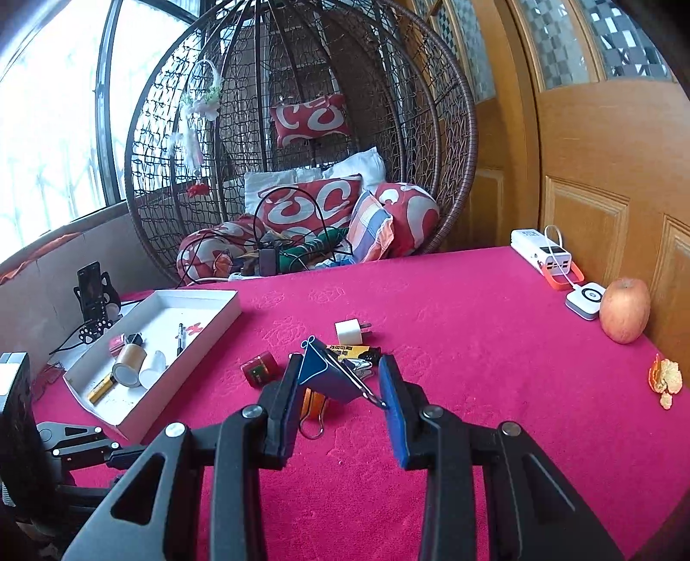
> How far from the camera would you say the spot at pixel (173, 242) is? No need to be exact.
0.69 m
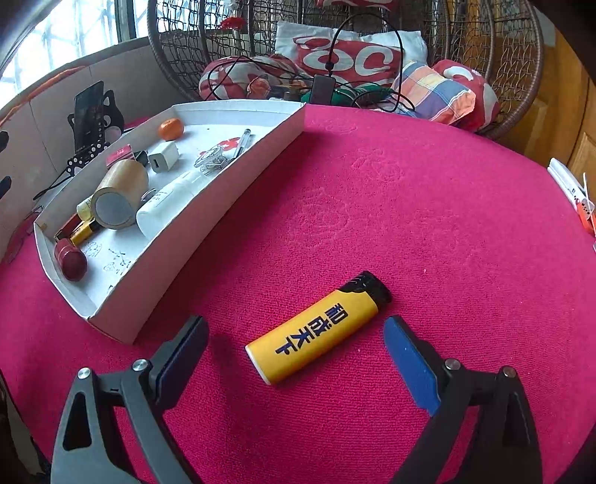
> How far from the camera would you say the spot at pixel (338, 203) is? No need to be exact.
0.18 m
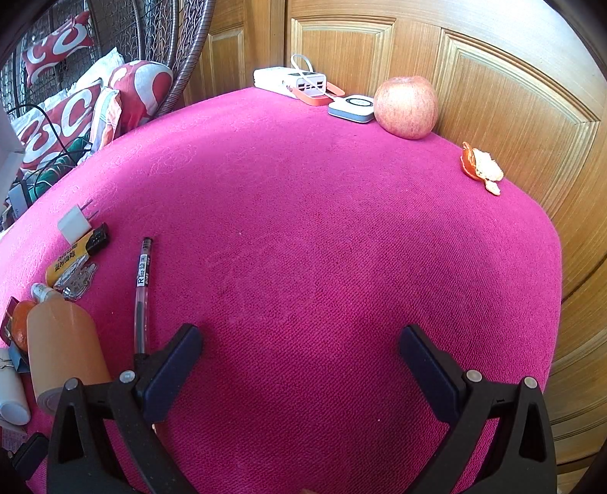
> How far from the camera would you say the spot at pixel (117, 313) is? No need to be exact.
0.11 m
